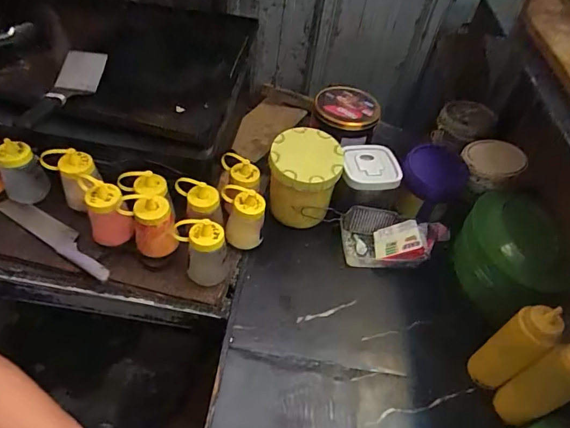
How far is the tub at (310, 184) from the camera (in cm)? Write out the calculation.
Edges: (305, 126), (305, 229)
Real span ≈ 20.5 cm
Span in pixels = 229 - 126 = 103 px
Focal length ≈ 410 px
Distance = focal length × real span / span in pixels = 410 × 20.5 / 103 = 81.6 cm
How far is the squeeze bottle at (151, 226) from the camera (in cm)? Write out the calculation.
Edges: (147, 195), (147, 257)
Real span ≈ 10.6 cm
Span in pixels = 257 - 195 = 62 px
Distance = focal length × real span / span in pixels = 410 × 10.6 / 62 = 70.1 cm
